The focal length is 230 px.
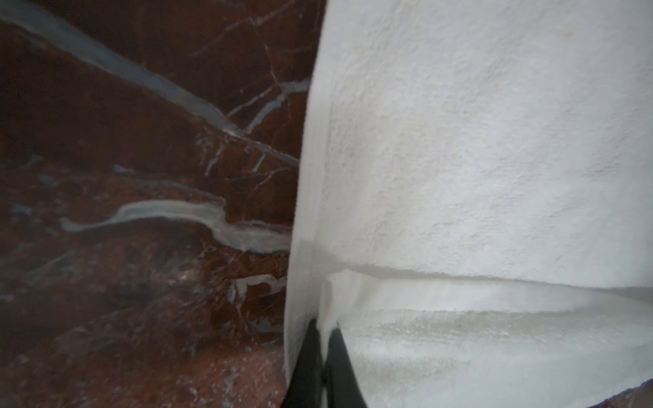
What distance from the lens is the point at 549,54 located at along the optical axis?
0.083m

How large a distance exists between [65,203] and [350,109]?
0.313ft

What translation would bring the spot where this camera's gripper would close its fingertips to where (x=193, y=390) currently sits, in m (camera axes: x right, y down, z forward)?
(-0.054, 0.022, 0.001)

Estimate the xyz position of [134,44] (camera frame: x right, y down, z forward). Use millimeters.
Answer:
(-55, -43, 66)

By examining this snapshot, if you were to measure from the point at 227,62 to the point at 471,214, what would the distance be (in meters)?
0.104

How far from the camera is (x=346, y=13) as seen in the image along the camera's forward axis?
0.248 feet

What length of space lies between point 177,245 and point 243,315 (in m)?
0.037

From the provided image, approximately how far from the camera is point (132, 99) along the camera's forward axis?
0.226 ft

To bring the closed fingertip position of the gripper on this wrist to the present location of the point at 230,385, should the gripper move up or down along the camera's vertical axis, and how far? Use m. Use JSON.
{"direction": "down", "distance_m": 0.024}

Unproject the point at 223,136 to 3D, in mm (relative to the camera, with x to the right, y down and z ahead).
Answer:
(-34, -21, 78)

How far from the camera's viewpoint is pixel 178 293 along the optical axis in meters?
0.085

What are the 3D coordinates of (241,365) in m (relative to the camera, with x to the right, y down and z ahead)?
(-0.036, 0.066, 0.099)

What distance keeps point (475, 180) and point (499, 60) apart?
40 millimetres

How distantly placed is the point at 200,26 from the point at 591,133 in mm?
154

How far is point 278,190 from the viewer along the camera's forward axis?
8.6cm

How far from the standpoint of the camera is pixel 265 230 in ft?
0.290

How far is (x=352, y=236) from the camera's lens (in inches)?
3.80

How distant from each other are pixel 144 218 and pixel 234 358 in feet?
0.212

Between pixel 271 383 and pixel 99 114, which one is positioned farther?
pixel 271 383

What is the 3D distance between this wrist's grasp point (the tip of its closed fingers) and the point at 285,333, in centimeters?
1.8

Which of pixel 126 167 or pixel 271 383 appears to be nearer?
pixel 126 167

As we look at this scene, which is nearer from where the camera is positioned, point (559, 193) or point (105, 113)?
point (105, 113)

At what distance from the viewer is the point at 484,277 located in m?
0.103

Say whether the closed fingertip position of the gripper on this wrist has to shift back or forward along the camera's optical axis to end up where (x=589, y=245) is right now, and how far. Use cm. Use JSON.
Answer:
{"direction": "forward", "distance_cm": 2.0}

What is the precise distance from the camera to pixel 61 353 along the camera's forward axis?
0.260 ft
